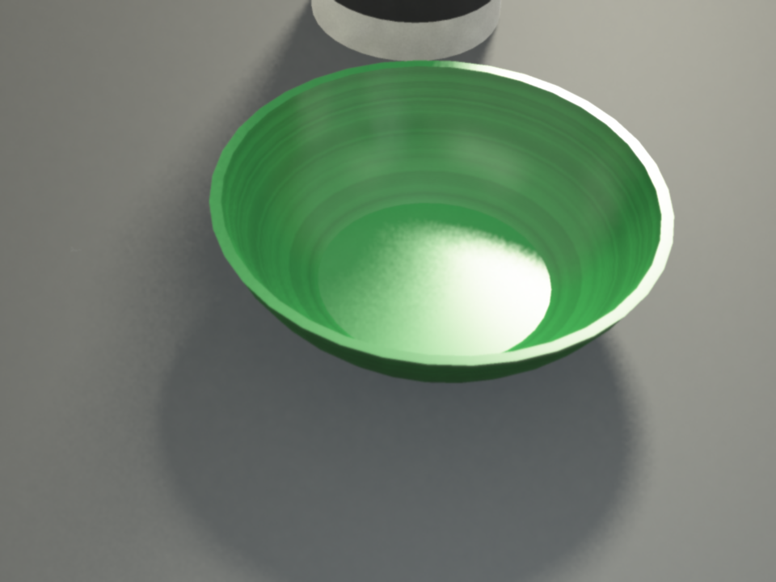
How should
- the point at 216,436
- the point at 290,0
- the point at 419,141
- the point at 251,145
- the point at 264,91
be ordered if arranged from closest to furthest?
the point at 216,436 → the point at 251,145 → the point at 419,141 → the point at 264,91 → the point at 290,0

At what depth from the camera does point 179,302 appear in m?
0.401

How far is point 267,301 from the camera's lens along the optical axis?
0.355m

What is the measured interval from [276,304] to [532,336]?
0.075m

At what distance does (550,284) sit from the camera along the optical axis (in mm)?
407

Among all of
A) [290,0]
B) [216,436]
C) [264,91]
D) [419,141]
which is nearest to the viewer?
[216,436]

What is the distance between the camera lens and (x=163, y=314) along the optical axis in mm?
398

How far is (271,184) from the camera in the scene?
408 millimetres

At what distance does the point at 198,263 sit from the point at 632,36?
18.1 cm

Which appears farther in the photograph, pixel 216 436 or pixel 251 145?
pixel 251 145

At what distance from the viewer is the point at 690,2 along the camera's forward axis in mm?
519

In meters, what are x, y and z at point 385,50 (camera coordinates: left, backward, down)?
(0.001, -0.484, -0.079)

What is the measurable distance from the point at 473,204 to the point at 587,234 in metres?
0.037

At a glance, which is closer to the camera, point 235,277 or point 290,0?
point 235,277

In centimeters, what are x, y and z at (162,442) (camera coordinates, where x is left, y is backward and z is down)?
(5.6, -36.6, 3.8)

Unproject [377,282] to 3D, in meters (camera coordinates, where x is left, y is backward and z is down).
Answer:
(0.003, -0.405, -0.002)

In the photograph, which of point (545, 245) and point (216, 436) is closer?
point (216, 436)

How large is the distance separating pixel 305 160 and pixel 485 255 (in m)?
0.057

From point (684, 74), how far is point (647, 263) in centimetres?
13.4

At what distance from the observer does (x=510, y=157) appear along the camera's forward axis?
428 millimetres

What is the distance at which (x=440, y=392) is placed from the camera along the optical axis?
38.2 cm

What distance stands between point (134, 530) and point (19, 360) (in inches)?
2.53

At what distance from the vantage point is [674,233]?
1.414 feet
